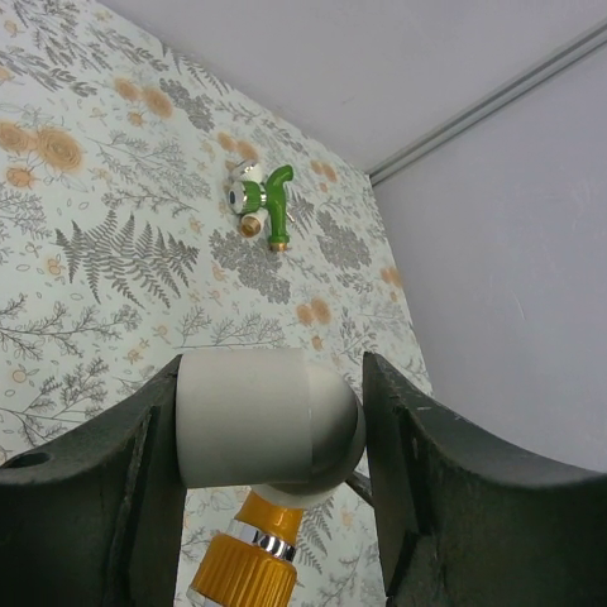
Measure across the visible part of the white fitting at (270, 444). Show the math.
True size ≈ 3.8 cm
Endpoints: (270, 350), (270, 500)
Size in the image = 500 − 350 = 150 px
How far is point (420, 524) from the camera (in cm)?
8.8
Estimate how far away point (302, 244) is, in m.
0.69
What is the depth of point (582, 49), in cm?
79.0
